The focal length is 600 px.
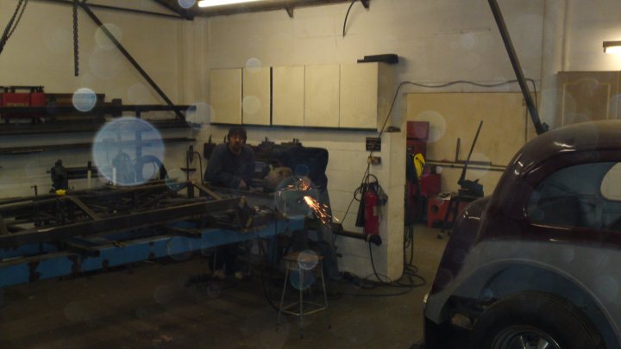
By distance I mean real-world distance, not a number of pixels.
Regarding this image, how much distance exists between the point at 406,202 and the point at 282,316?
283cm

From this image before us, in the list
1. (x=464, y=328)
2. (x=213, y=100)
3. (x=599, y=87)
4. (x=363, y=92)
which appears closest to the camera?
(x=464, y=328)

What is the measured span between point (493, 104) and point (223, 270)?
18.9ft

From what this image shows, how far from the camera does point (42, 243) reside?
4.28 meters

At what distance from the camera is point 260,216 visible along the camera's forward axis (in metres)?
5.24

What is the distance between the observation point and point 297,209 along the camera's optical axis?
5.86 meters

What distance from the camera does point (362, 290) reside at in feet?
21.0

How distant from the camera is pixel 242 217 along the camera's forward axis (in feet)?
16.8

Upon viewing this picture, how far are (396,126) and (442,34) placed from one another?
3.51 feet

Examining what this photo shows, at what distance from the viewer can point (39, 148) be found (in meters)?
6.79

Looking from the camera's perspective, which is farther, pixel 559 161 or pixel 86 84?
pixel 86 84

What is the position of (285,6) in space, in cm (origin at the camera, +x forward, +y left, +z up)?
(723, 31, 202)

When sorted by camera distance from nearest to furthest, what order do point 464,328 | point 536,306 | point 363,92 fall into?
1. point 536,306
2. point 464,328
3. point 363,92

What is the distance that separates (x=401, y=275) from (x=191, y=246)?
2.93 metres

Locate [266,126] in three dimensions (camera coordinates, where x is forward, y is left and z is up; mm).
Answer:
(7445, 539, 598)

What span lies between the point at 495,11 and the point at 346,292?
3148mm

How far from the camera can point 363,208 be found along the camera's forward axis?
21.2ft

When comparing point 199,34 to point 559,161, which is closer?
point 559,161

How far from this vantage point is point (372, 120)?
6.40 meters

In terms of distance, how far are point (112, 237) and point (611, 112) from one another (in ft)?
14.2

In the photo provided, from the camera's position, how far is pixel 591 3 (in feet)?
17.4

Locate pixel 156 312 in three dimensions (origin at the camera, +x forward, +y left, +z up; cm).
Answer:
(568, 145, -130)

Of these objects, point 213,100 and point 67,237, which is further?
point 213,100
